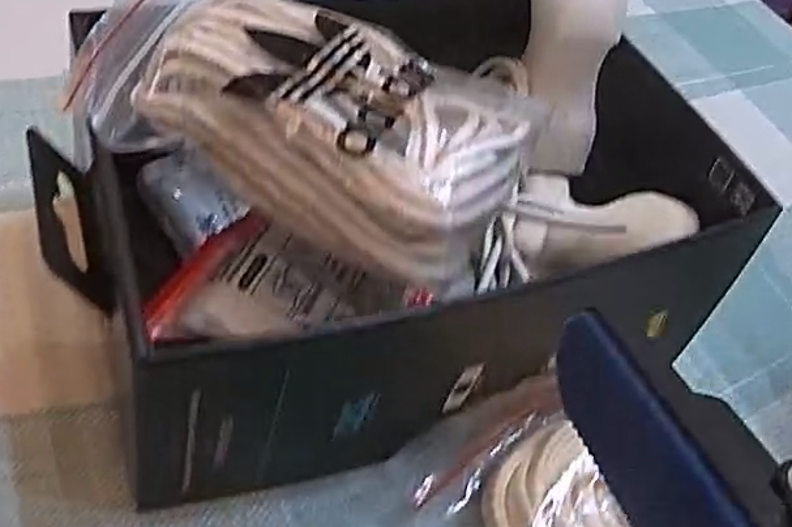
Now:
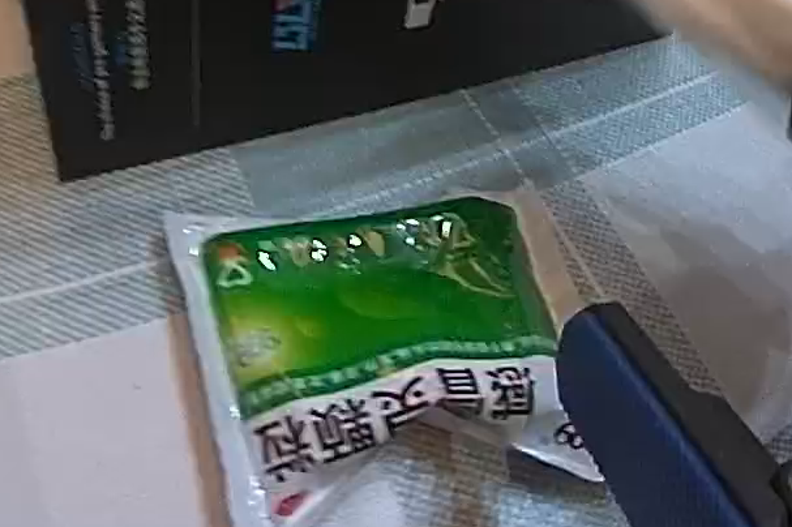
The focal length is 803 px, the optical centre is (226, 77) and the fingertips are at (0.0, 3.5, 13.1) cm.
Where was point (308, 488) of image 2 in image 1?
out of view
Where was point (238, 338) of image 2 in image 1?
out of view
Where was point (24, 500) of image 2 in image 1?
out of view
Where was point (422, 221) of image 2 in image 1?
out of view
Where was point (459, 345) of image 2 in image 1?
out of view
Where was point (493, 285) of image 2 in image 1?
out of view
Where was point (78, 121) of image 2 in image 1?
[163, 484]
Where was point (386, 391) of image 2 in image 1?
out of view
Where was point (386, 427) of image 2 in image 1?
out of view
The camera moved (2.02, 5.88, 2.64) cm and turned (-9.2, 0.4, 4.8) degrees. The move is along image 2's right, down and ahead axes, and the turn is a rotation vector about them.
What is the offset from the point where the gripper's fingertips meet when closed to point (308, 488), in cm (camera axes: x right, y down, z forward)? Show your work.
Match in image 1: out of view, so can't triangulate
Estimated depth: about 11.9 cm
Right of the camera: about 1.4 cm
Down from the camera: about 6.7 cm
Offset = (right, down, depth) - fingertips = (1.4, 6.7, 11.9) - (0.0, 3.5, 13.1) = (1.4, 3.2, -1.2) cm
Between the fingers? no
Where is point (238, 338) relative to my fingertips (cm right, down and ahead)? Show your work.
Match in image 1: out of view, so can't triangulate
Estimated depth: about 13.7 cm
Right of the camera = (x - centre x) * depth / focal length = (238 - 226) * 13.7 / 803 = 0.2 cm
Down from the camera = (y - centre y) * depth / focal length = (338 - 77) * 13.7 / 803 = 4.5 cm
Offset = (right, down, depth) - fingertips = (0.2, 4.5, 13.7) - (0.0, 3.5, 13.1) = (0.2, 1.0, 0.6) cm
Between the fingers? maybe
